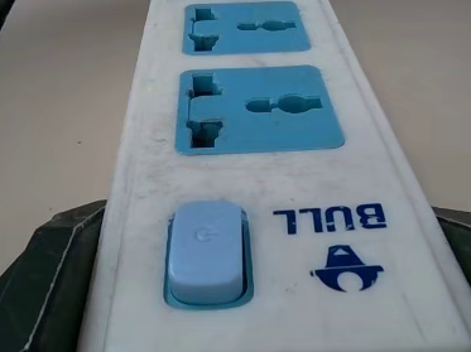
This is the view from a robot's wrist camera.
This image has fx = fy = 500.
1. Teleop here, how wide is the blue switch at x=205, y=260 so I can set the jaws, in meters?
0.010 m
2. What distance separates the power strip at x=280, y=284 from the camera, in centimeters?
7.0 cm
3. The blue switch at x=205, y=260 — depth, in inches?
2.7 in
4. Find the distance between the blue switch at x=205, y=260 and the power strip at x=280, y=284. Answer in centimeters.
1.1 cm
